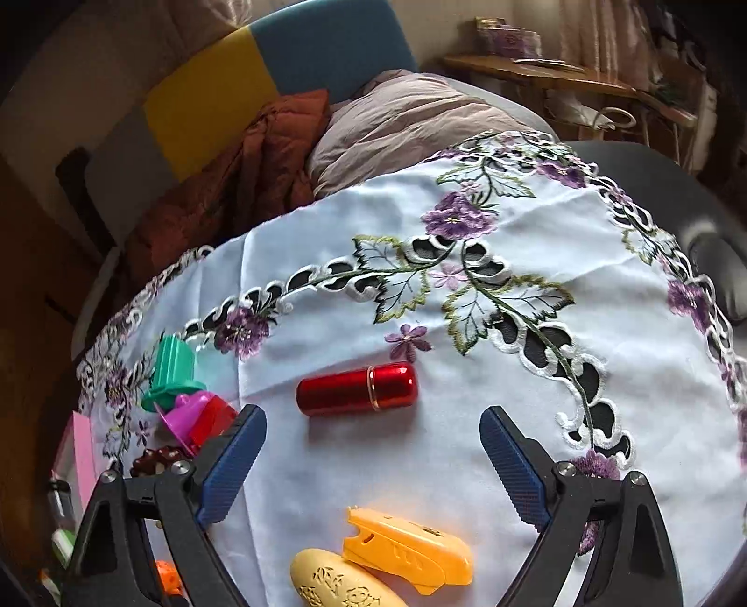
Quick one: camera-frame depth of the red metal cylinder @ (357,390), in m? I'd say 0.153 m.
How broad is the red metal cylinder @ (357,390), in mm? 26 mm wide.
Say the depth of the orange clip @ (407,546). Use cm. Approximately 10.2 cm.
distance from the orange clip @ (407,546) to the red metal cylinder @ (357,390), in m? 0.087 m or so.
